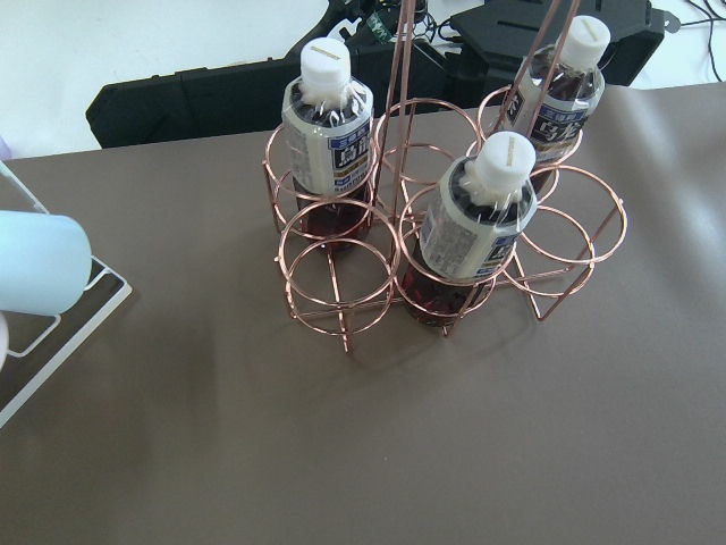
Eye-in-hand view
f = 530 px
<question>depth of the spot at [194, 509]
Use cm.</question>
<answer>40.5 centimetres.</answer>
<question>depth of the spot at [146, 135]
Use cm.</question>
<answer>58.4 centimetres.</answer>
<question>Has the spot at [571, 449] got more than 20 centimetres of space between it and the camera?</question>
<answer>Yes.</answer>
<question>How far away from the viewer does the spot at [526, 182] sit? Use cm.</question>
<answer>32.2 centimetres.</answer>
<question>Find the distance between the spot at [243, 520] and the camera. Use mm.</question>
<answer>403 millimetres.</answer>
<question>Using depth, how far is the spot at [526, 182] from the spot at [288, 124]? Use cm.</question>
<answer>16.0 centimetres.</answer>
